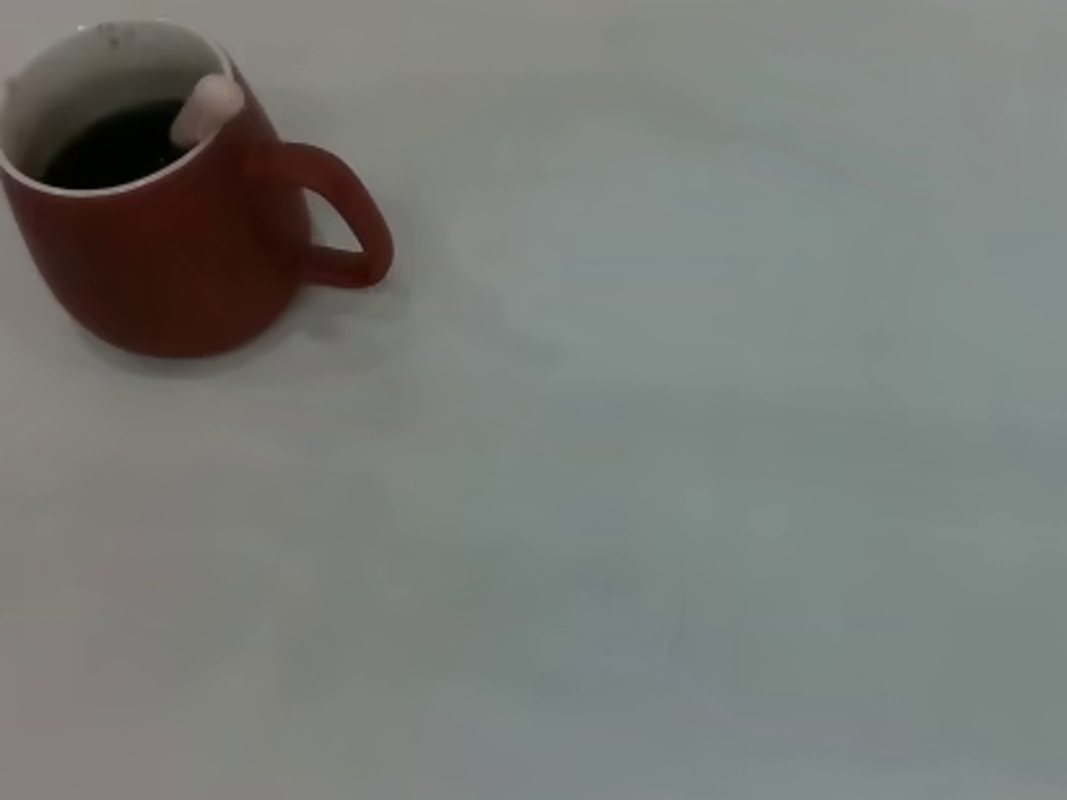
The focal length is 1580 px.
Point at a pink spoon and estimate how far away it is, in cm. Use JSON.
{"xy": [216, 105], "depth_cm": 52.3}
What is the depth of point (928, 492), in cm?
55.9
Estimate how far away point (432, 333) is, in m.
0.60
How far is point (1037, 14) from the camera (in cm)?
67.6
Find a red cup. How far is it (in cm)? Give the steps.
Position in the image: (159, 248)
Opposite edges: (33, 254), (274, 133)
Span in the image = sqrt((274 - 33)^2 + (254 - 133)^2) = 270 px
Real span ≈ 9.6 cm
Distance from the camera = focal length * real span / span in the image = 1580 * 9.6 / 270 = 56.2 cm
